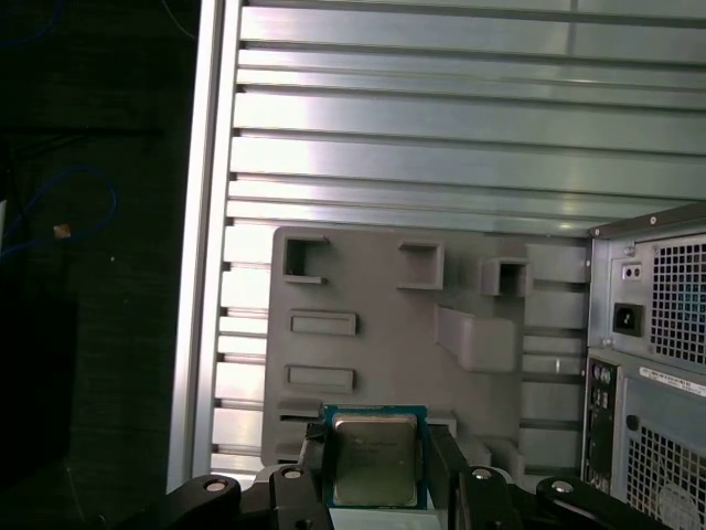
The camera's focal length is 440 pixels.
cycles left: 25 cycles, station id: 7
Operator: Guess how far pixel (329, 166) is from the lens. Give it in cm.
Robot: around 38.4 centimeters
Operator: From this vantage point, how far off is the computer case at (651, 364)? Give it in cm.
Robot: around 29.2 centimeters
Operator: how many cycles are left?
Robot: There are 25 cycles left.
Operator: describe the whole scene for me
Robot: A gripper at the bottom of the view holds a square chip with a metal lid and a teal-green edge. Behind it, a grey fixture with raised holders and slots sits on a ribbed metal surface, with metal computer-type enclosures on the right. The left side is a dark floor with a blue cable on it.
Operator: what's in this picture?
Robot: A wrist camera view of black gripper fingers holding a processor-like chip over a workbench with a grey fixture and some computer hardware.
Operator: How far is pixel (170, 169) away from the computer case at (651, 364)? Give it in cm.
Robot: around 125.5 centimeters
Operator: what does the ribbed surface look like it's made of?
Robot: It looks like bare metal, probably aluminium.
